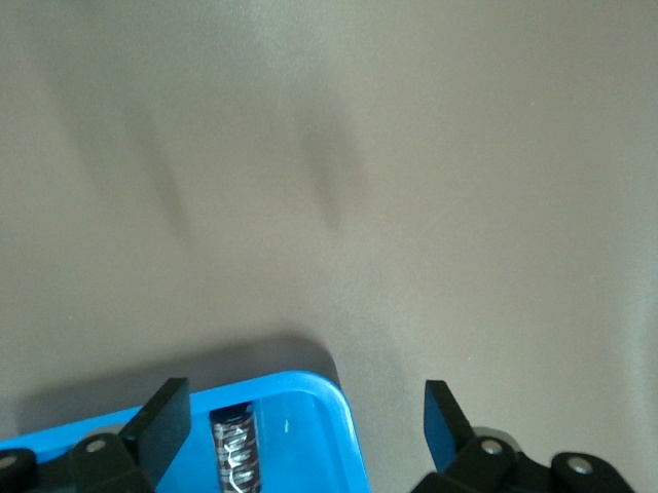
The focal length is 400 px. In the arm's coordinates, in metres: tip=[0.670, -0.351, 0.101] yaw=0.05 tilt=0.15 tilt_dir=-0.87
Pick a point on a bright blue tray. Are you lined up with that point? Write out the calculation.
Bright blue tray: at (309, 452)
Going straight down, the gripper lands at: (302, 311)
Gap right in the picture: about 0.002 m
Gap up in the picture: about -0.108 m
Picture right, in the arm's axes = (cos(yaw), sin(yaw)) = (cos(0.05), sin(0.05)) = (0.999, 0.050)
Picture up, in the arm's axes = (-sin(yaw), cos(yaw)) = (-0.050, 0.999)
Move = gap right * picture right + gap up * picture up = 0.002 * (0.999, 0.050) + (-0.108) * (-0.050, 0.999) = (0.007, -0.108) m
New position = tip + move = (0.670, -0.351) + (0.007, -0.108) = (0.677, -0.459) m
Distance to move = sqrt(0.007^2 + (-0.108)^2) = 0.108 m
Lined up (within 0.02 m)? 0.108 >= 0.02, so no
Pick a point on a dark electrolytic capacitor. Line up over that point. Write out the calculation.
Dark electrolytic capacitor: at (233, 425)
Going straight down, the gripper lands at: (302, 311)
Gap right in the picture: about -0.046 m
Gap up in the picture: about -0.065 m
Picture right, in the arm's axes = (cos(yaw), sin(yaw)) = (cos(0.05), sin(0.05)) = (0.999, 0.050)
Picture up, in the arm's axes = (-sin(yaw), cos(yaw)) = (-0.050, 0.999)
Move = gap right * picture right + gap up * picture up = -0.046 * (0.999, 0.050) + (-0.065) * (-0.050, 0.999) = (-0.043, -0.067) m
New position = tip + move = (0.670, -0.351) + (-0.043, -0.067) = (0.627, -0.418) m
Distance to move = sqrt((-0.043)^2 + (-0.067)^2) = 0.080 m
Lined up already (within 0.02 m)? 0.080 >= 0.02, so no
